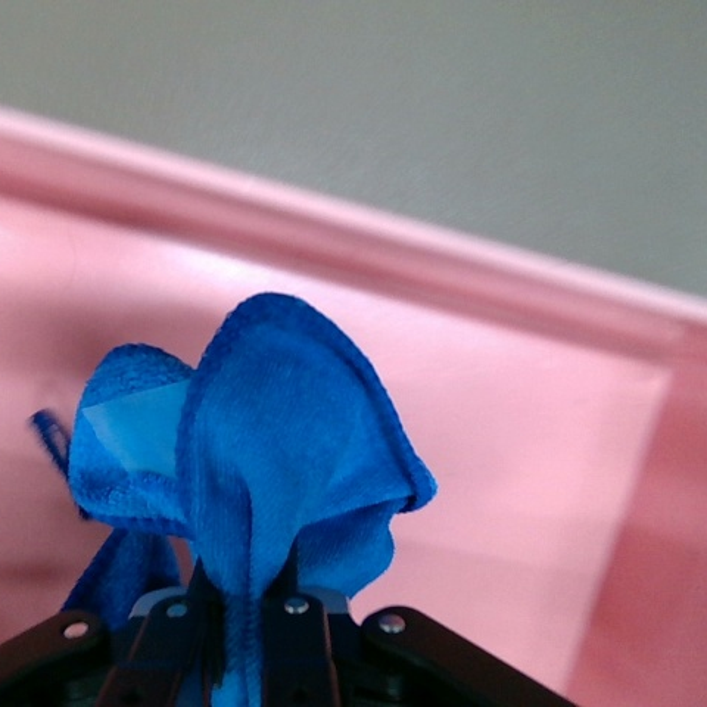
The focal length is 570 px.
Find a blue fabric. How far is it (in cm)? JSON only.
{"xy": [286, 438], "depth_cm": 15.1}
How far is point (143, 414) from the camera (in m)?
0.16
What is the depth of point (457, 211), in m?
0.23
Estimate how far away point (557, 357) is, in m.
0.24
